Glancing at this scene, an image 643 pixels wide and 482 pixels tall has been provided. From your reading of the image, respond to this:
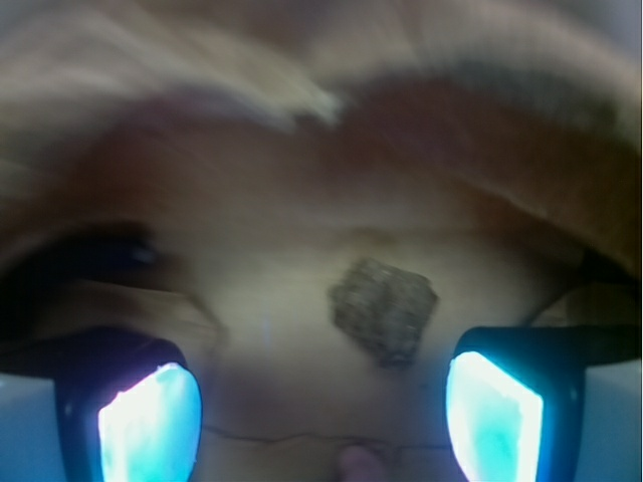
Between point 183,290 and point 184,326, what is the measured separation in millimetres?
14

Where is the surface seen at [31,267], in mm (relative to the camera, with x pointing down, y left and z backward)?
(8, 105, -119)

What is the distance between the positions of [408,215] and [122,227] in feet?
0.353

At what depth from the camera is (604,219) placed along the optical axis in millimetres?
65

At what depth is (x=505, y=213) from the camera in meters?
0.120

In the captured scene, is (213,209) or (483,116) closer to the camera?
(483,116)

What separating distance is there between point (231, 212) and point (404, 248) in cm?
6.7

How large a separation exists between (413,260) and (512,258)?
0.038m

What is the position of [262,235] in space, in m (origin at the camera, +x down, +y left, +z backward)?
(-0.004, 0.016, -0.127)

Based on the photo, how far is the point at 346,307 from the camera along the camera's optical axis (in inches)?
4.45

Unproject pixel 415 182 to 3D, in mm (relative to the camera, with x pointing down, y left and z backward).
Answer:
(-22, -38, -115)

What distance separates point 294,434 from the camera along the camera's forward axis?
0.398ft

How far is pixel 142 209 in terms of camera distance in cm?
12.1

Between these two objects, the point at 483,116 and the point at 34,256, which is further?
the point at 34,256

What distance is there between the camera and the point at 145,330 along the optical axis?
4.94 inches

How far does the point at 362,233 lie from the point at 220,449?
0.319 ft

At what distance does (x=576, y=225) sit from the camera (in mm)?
73

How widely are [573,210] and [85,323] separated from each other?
0.162 meters

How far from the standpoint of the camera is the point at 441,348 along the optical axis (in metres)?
0.123

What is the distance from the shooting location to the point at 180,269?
0.424ft

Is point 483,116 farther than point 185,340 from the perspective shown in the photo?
No
